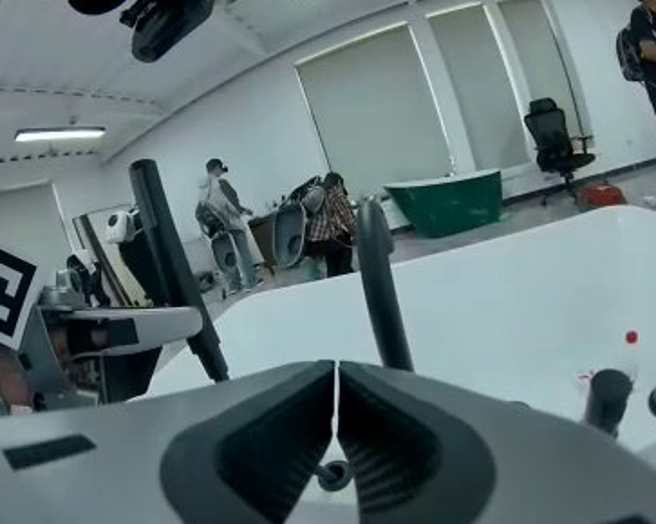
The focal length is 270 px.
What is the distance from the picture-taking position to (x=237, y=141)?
134.50 inches

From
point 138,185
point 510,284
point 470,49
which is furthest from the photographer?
point 470,49

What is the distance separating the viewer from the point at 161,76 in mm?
2580

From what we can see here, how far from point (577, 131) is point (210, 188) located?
4.661m

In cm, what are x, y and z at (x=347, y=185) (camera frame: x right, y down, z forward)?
(26.3, -101.3, 348.1)

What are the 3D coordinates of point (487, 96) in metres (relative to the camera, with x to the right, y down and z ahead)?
(1.934, -1.951, 2.617)

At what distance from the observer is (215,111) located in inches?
130.20

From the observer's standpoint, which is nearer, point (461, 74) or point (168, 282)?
point (168, 282)

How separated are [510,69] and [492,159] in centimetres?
115.2

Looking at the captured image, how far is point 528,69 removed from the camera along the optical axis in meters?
2.320

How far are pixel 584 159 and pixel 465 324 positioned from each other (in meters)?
2.862

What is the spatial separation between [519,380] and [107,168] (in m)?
5.850

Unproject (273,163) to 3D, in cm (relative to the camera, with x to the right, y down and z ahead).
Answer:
(-73.3, -130.5, 343.4)

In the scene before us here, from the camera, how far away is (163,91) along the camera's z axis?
292.8cm

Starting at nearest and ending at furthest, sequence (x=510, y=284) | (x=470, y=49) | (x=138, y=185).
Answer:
(x=138, y=185)
(x=510, y=284)
(x=470, y=49)

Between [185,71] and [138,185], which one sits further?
[185,71]

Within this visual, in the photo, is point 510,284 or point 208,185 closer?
point 510,284

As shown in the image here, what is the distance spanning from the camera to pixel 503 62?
2.401 metres

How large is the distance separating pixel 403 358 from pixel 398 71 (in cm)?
362.3

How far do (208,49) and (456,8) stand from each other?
305.7 cm

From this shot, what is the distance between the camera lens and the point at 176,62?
2428 millimetres

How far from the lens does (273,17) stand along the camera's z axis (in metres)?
2.259

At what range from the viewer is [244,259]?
3250 mm
